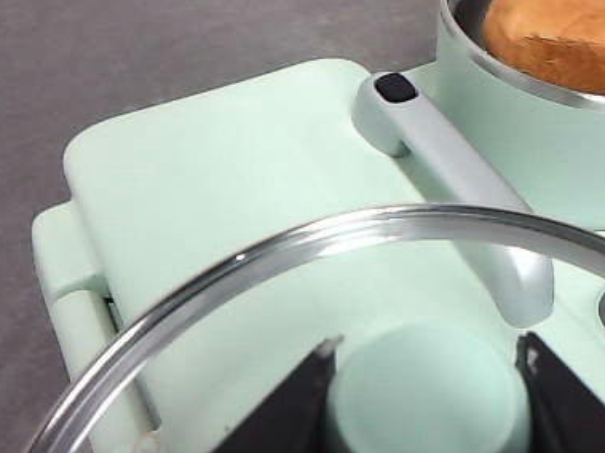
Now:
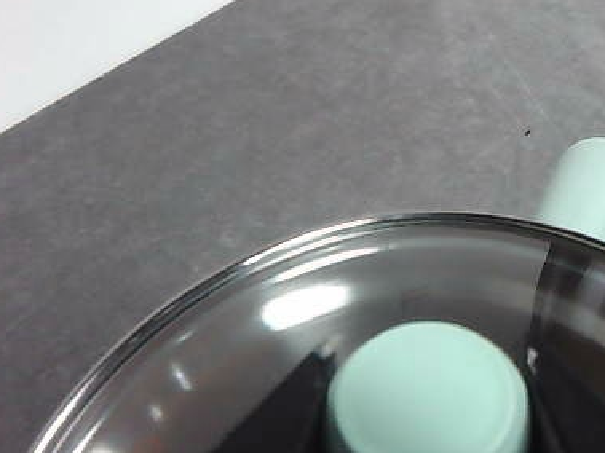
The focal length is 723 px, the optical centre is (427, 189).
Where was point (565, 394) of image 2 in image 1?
on the gripper
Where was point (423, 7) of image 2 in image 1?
out of view
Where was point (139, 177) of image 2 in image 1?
out of view
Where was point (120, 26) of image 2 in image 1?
out of view
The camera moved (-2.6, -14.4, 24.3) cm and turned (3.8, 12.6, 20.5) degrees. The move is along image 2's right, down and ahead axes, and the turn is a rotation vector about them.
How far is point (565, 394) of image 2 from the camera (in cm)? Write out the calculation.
Same point in image 1: it moves with the camera, so can't triangulate
Depth ≈ 9.8 cm
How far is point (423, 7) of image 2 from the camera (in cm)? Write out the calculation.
Same point in image 1: out of view, so can't triangulate
Depth ≈ 57.2 cm
